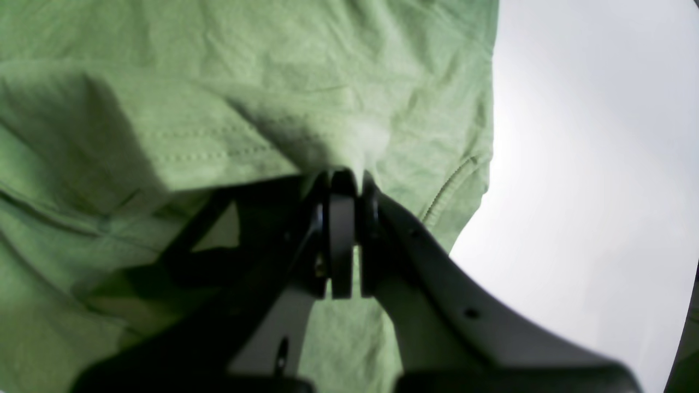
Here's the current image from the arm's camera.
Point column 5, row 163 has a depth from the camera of 9.9 centimetres.
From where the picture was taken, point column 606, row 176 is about 25.8 centimetres away.
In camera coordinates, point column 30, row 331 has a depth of 11.0 centimetres.
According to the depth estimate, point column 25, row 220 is 10.9 centimetres from the camera.
